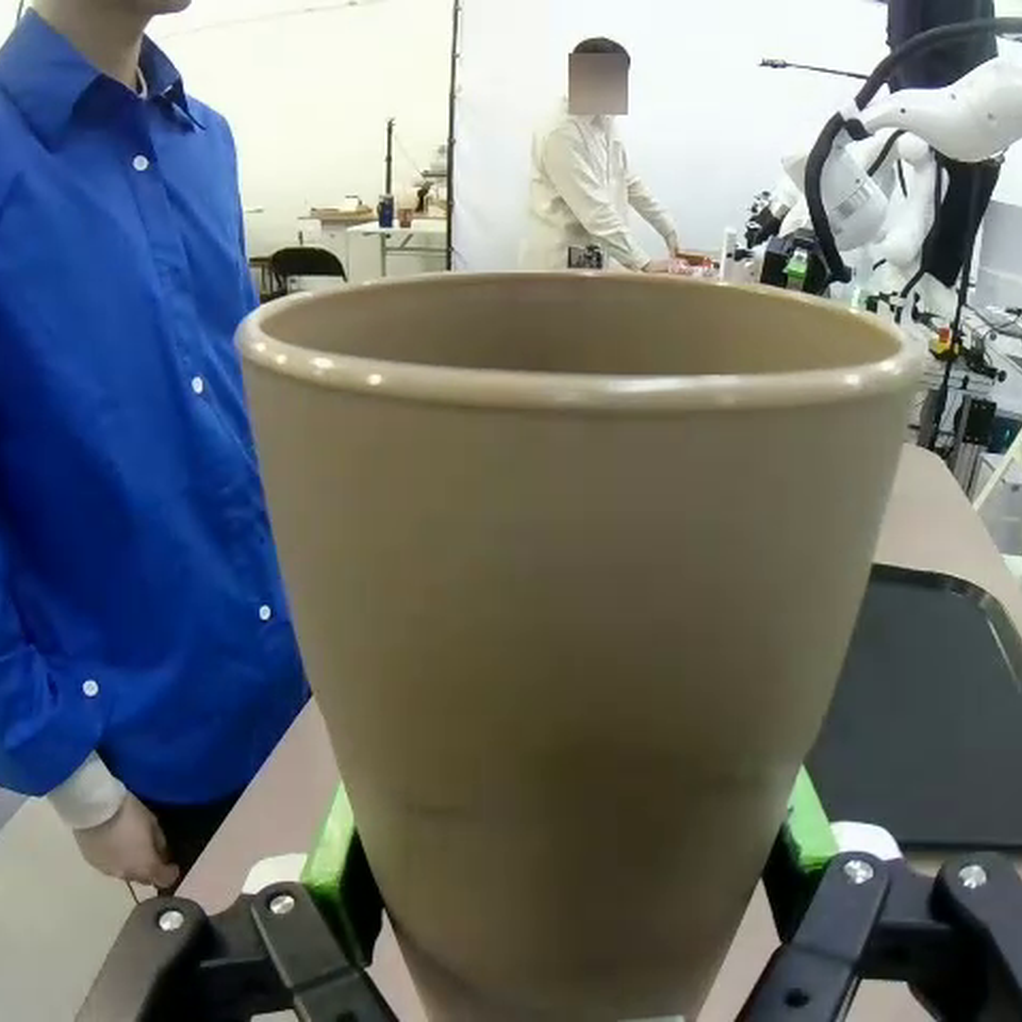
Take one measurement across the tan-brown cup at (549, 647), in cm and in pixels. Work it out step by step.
True span ≈ 6.1 cm
Opposite edges: (301, 647), (846, 647)
Span in pixels = 846 − 301 = 545 px
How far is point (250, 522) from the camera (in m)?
0.626
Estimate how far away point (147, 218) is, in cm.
49.6
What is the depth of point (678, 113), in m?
2.923
